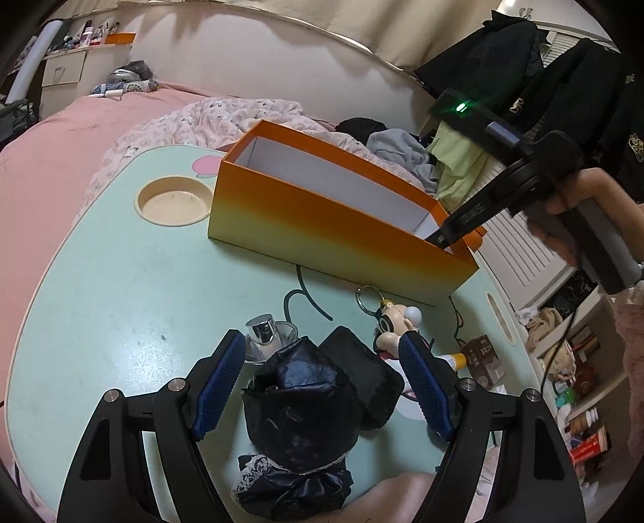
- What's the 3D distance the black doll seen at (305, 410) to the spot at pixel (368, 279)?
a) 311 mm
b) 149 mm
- b) 149 mm
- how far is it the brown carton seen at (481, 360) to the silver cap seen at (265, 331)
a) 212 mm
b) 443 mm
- a) 212 mm
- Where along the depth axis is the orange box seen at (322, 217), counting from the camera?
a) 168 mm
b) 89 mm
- a) 168 mm
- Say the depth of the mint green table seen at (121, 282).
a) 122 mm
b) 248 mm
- a) 122 mm
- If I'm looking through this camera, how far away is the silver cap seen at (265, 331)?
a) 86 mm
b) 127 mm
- b) 127 mm
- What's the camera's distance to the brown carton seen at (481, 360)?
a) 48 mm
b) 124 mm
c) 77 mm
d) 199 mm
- d) 199 mm
